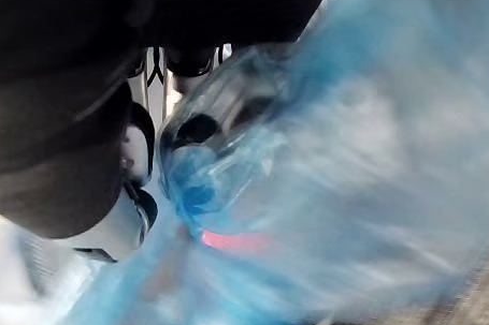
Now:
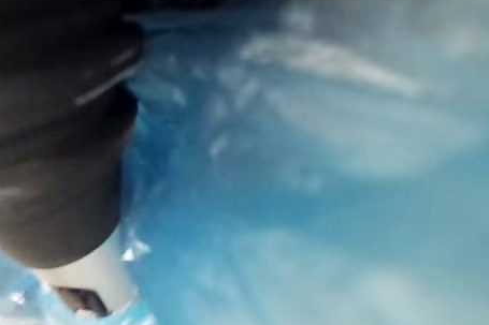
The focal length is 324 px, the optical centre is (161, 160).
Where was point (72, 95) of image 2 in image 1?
on the gripper
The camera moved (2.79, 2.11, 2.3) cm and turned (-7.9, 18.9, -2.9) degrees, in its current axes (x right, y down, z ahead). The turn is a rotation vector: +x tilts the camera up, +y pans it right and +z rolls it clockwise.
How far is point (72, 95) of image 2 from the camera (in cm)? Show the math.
In image 1: it moves with the camera, so can't triangulate
Estimated depth ≈ 6.0 cm
